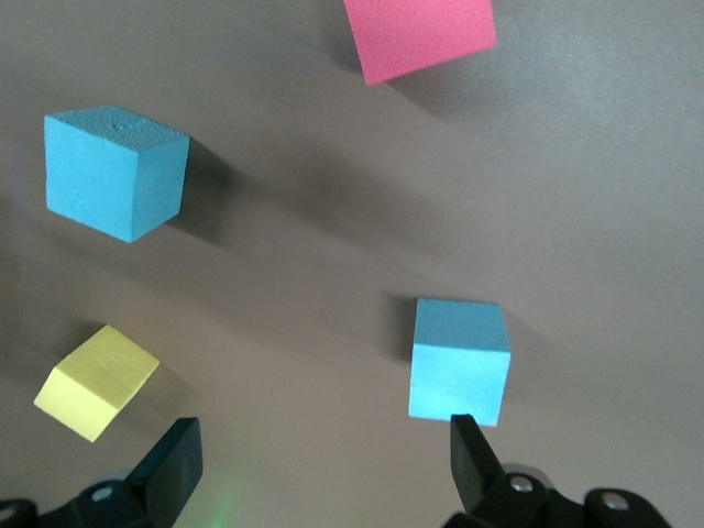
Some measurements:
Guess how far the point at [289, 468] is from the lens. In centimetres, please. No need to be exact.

approx. 43 centimetres

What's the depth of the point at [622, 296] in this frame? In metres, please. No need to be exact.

approx. 0.28 metres

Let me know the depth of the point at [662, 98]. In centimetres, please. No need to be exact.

approx. 23 centimetres

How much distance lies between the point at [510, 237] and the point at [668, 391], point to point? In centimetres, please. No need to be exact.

approx. 17 centimetres

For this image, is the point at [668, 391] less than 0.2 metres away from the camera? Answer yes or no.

no

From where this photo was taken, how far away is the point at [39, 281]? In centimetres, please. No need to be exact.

approx. 38 centimetres

